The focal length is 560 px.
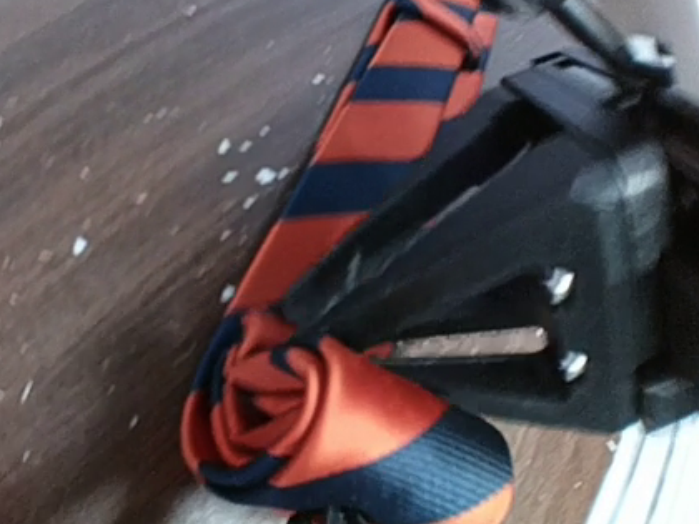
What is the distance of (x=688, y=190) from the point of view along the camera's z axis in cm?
8.4

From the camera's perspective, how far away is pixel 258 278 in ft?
0.49

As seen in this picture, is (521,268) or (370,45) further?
(370,45)

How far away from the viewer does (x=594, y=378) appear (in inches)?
4.16

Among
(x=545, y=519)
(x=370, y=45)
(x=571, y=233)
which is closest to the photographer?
(x=571, y=233)

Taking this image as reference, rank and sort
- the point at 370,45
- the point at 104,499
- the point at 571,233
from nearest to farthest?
1. the point at 571,233
2. the point at 104,499
3. the point at 370,45

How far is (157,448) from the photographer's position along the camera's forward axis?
0.12 metres

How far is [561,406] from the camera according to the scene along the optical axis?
0.11 metres

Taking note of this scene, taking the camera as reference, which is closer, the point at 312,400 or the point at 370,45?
the point at 312,400

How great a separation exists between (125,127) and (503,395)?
12.1 centimetres

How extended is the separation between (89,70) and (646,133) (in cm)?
14.4

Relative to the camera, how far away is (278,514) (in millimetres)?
136

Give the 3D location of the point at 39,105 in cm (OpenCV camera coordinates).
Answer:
(-8.5, -4.3, 13.3)

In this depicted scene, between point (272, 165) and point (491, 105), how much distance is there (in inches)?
2.87

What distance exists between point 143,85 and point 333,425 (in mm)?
116

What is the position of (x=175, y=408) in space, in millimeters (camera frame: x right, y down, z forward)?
(-43, 36, 131)

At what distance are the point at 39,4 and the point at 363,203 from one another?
12.0 cm

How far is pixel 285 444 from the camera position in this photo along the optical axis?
0.10 metres

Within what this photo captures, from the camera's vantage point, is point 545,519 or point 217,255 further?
point 545,519

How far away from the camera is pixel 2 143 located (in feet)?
0.41

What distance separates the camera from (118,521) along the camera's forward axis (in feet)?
0.37

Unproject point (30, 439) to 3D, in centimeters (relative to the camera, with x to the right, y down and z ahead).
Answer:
(-7.2, 4.1, 10.9)

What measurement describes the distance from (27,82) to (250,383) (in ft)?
0.34
